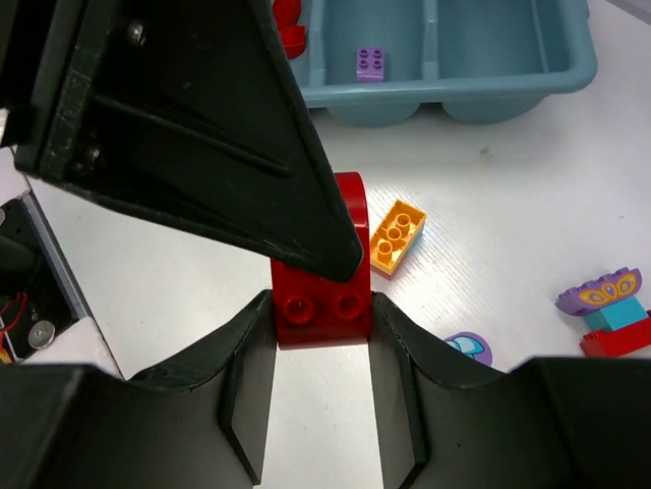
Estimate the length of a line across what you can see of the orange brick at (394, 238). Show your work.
Physical size ≈ 3.4 cm
Endpoints: (378, 227), (409, 248)
Size in pixels = sqrt((409 - 378)^2 + (248 - 227)^2) = 37 px
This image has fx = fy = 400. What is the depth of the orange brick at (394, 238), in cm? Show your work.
Depth = focal length * physical size / size in pixels = 400 * 3.4 / 37 = 36.8 cm
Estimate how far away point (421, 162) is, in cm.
43.5
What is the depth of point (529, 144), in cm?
42.4
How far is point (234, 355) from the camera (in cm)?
8.7
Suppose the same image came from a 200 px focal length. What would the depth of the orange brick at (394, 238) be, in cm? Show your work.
Depth = focal length * physical size / size in pixels = 200 * 3.4 / 37 = 18.4 cm
